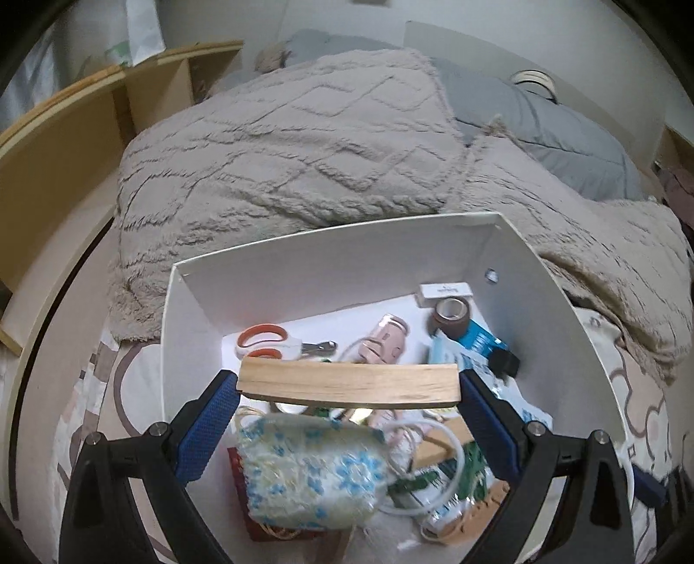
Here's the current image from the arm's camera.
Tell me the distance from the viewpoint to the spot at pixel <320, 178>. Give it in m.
Approximately 0.329 m.
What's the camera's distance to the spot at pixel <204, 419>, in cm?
Approximately 7.8 cm.
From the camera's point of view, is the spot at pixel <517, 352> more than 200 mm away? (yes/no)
Yes.
